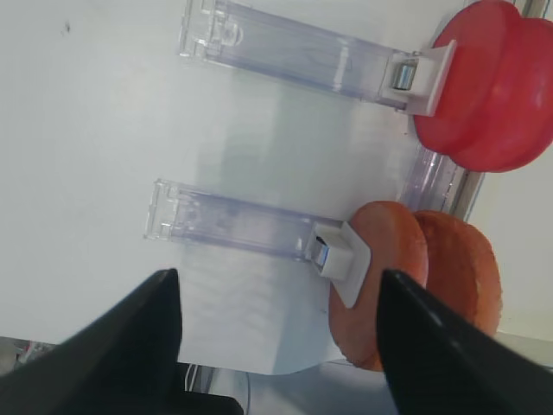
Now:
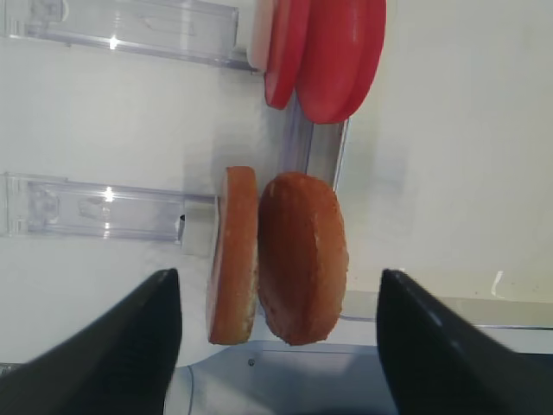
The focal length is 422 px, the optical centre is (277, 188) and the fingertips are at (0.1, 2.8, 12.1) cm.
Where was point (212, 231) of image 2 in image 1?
[355, 259]
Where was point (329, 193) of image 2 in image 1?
[484, 240]
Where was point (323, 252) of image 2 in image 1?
[483, 298]
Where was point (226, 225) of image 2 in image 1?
[399, 262]
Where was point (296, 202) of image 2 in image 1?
[449, 244]
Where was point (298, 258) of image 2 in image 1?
[446, 297]
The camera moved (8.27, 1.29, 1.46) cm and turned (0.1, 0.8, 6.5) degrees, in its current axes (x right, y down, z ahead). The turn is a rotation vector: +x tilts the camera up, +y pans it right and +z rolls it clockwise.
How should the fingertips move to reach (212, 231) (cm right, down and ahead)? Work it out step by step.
Match in image 1: (355, 259)
Lens distortion: small
Corrected for the turn = (355, 259) rotated by (-0.1, -0.8, -6.5) degrees = (357, 251)
Parallax in x = 357 - 212 = 145 px
Pixels from centre = 357 - 277 = 80 px
Depth = (focal length * move right - pixels from centre * move ahead) / parallax = (422 * 8.27 - 80 * 1.46) / 145 = (3489.94 - 116.8) / 145 = 3373.14 / 145 = 23.3 cm
Right of the camera = (x - centre x) * depth / focal length = (212 - 277) * 23.3 / 422 = -3.6 cm
Down from the camera = (y - centre y) * depth / focal length = (231 - 188) * 23.3 / 422 = 2.4 cm
Offset = (right, down, depth) - fingertips = (-3.6, 2.4, 23.3) - (0.1, 2.8, 12.1) = (-3.7, -0.4, 11.2) cm
If I closed now, would that point be between the fingertips? no
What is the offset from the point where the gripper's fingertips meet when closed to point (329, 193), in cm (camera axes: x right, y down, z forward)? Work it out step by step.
Match in image 1: (484, 240)
Lens distortion: small
Corrected for the turn = (484, 240) rotated by (-0.1, -0.8, -6.5) degrees = (481, 217)
Parallax in x = 481 - 329 = 152 px
Pixels from centre = 481 - 277 = 204 px
Depth = (focal length * move right - pixels from centre * move ahead) / parallax = (422 * 8.27 - 204 * 1.46) / 152 = (3489.94 - 297.84) / 152 = 3192.1 / 152 = 21.0 cm
Right of the camera = (x - centre x) * depth / focal length = (329 - 277) * 21.0 / 422 = 2.6 cm
Down from the camera = (y - centre y) * depth / focal length = (193 - 188) * 21.0 / 422 = 0.2 cm
Offset = (right, down, depth) - fingertips = (2.6, 0.2, 21.0) - (0.1, 2.8, 12.1) = (2.5, -2.6, 8.9) cm
If I closed now, would that point be between the fingertips? no
